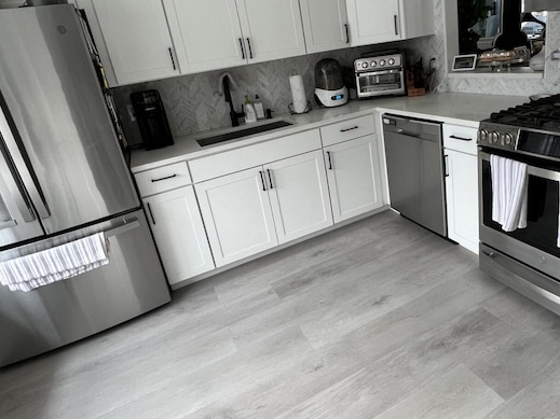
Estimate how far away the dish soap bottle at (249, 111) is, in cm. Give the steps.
Endpoints: (247, 95), (251, 123)
Physical span ≈ 23.4 cm
Span in the image = √((251 - 247)² + (123 - 95)²) = 28 px
Focal length ≈ 360 px
Distance from the camera = focal length · physical span / span in the image = 360 · 23.4 / 28 = 300.9 cm
